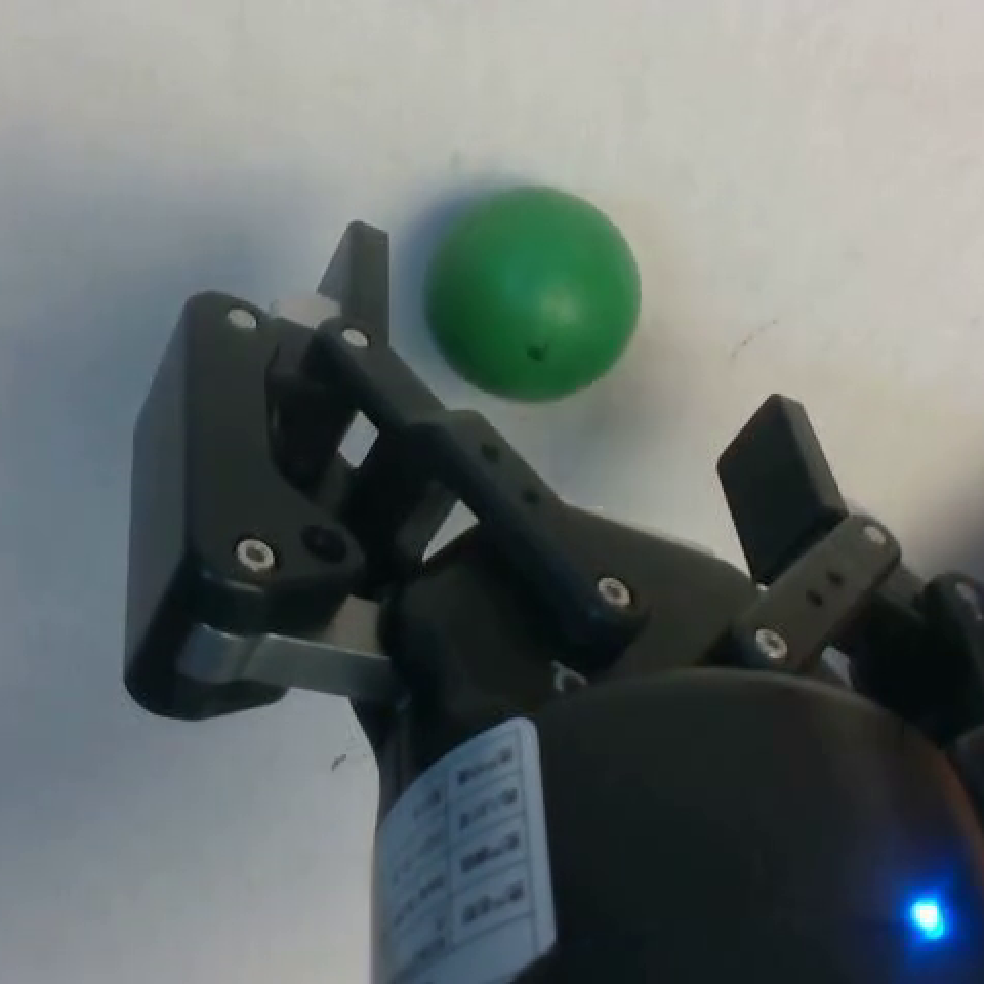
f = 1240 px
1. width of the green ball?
approx. 4cm
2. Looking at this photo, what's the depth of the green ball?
approx. 24cm
